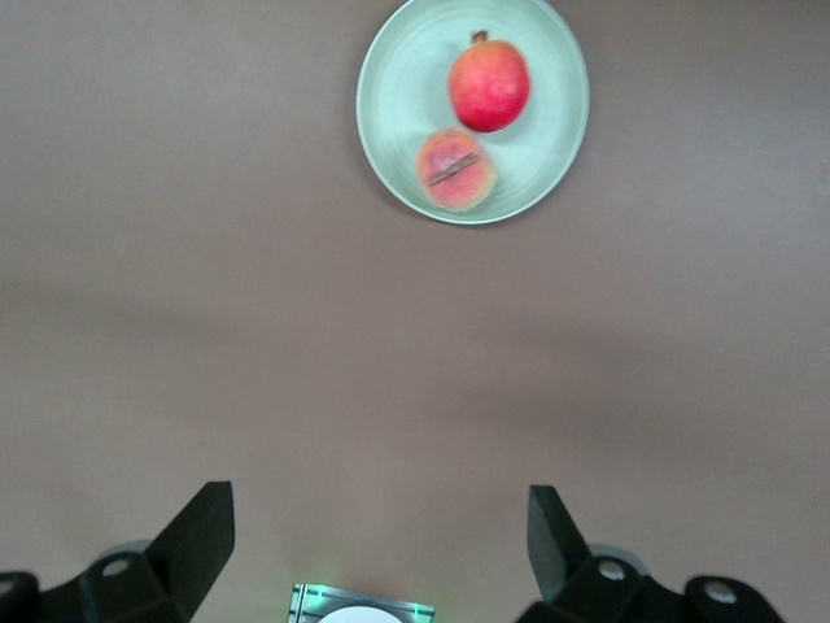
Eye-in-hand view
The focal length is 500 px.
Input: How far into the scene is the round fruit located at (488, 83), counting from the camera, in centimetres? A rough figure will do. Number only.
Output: 45
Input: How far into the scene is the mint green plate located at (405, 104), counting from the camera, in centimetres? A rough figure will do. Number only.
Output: 51
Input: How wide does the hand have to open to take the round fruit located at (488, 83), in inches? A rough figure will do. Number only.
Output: 3
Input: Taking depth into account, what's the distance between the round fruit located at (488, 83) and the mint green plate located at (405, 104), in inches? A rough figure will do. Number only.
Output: 4
